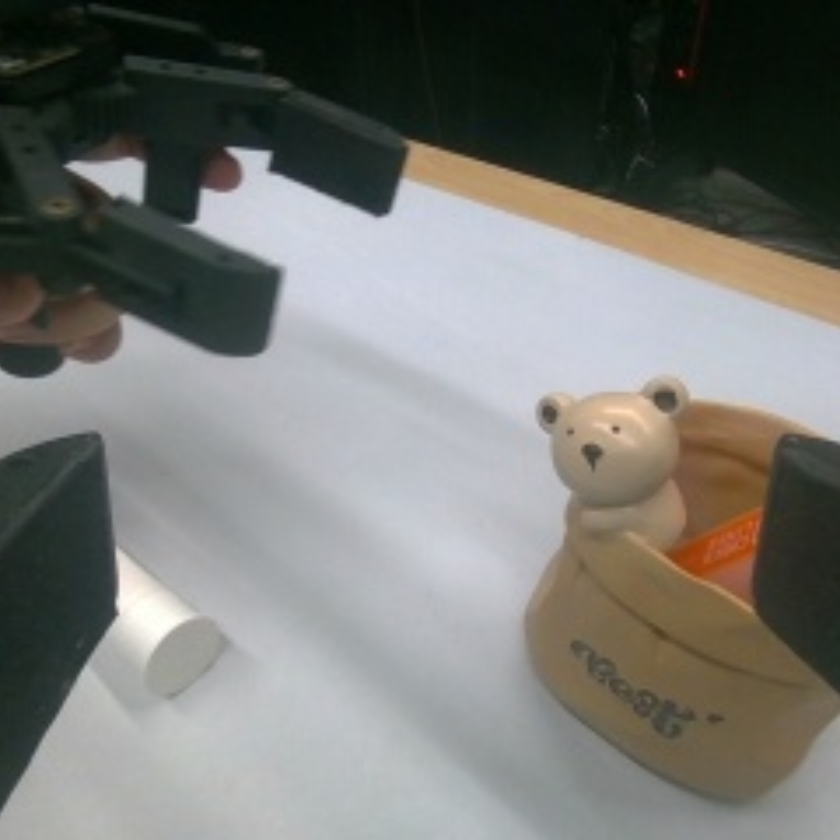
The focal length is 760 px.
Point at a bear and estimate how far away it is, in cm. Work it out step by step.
Position in the image: (614, 428)
Edges: (612, 393), (612, 530)
Size in the image = 530 - 393 = 137 px
Actual size ~ 3.1 cm
Distance from the camera = focal length * actual size / size in the image = 760 * 3.1 / 137 = 17.2 cm
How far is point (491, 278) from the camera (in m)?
0.422
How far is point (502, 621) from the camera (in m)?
0.246
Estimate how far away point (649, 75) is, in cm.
180.4
